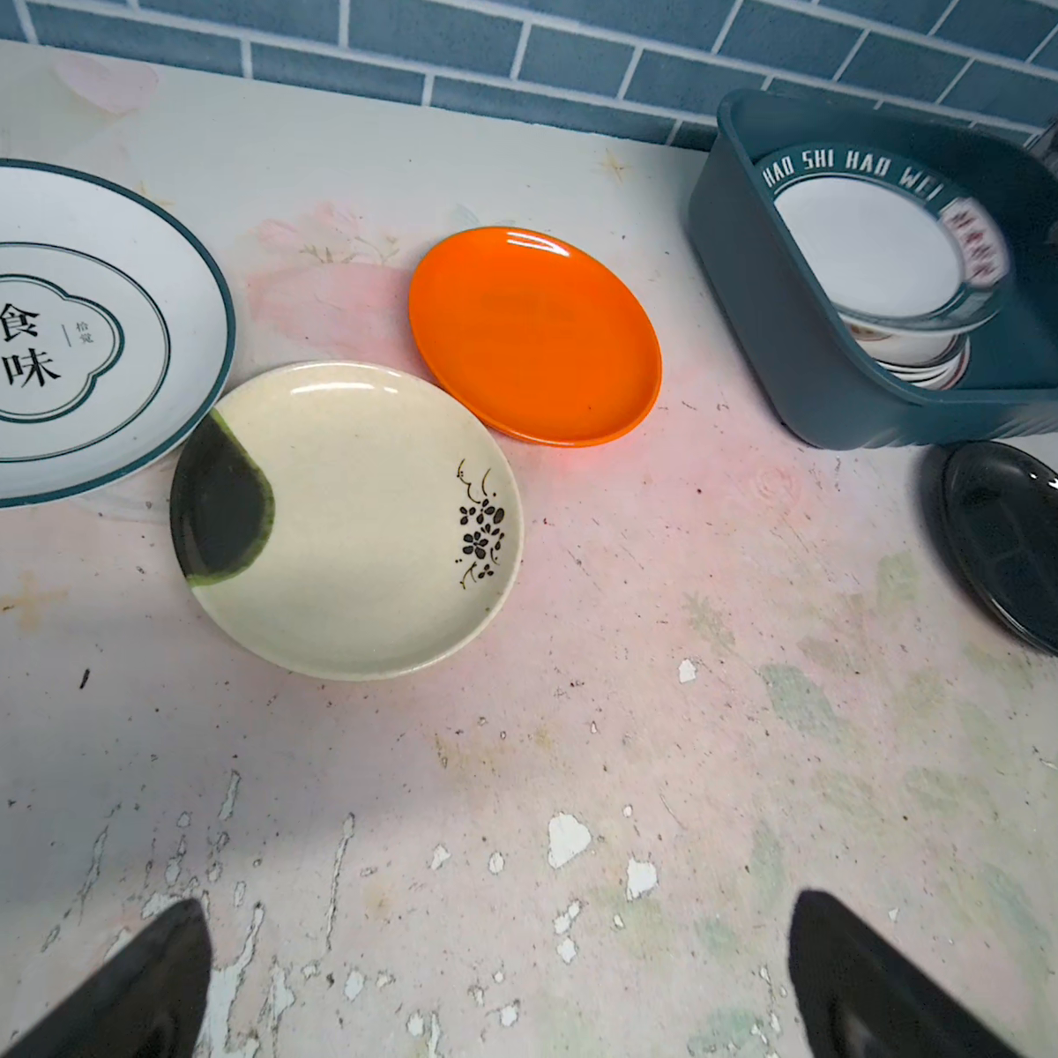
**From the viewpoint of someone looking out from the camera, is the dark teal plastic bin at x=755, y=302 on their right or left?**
Right

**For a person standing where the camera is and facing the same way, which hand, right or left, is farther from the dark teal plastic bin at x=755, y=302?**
Left

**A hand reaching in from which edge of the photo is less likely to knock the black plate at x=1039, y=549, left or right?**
Left

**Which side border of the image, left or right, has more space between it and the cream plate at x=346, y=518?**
Right

